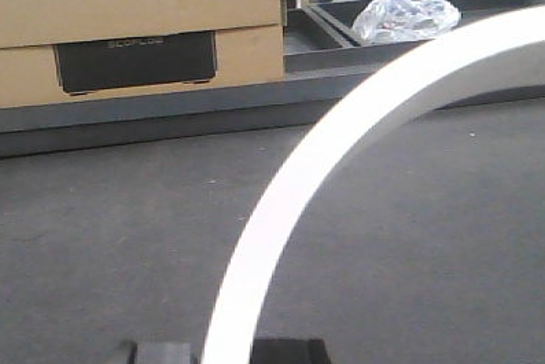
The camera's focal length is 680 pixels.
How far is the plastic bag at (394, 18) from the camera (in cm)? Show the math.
Actual size ≈ 25.9 cm
Edges: (357, 18), (459, 18)
Apparent size = 459 - 357 = 102 px
Depth = focal length × actual size / apparent size = 680 × 25.9 / 102 = 172.7 cm
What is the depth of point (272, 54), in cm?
106.0
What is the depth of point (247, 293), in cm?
11.1
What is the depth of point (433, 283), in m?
0.692
